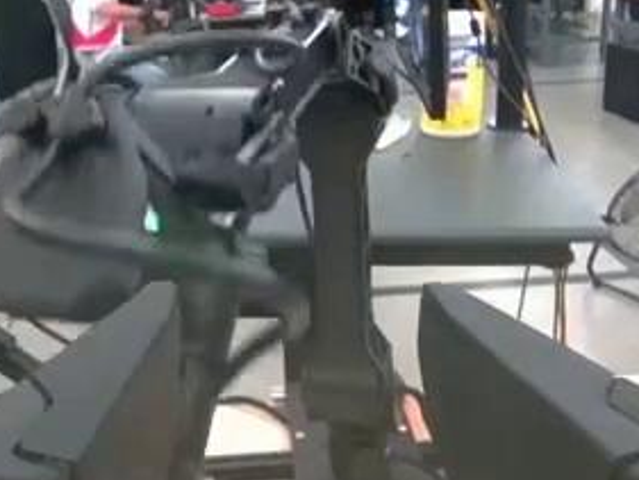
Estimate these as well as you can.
The range from the camera to the point at [239, 76] is 370 mm.
The range from the camera to the point at [619, 144] is 4557 mm.
The range from the camera to the point at [32, 260] is 235 mm.
The range from the camera to the point at [526, 85] is 1353 mm.
The range from the camera to the point at [69, 287] is 233 mm.
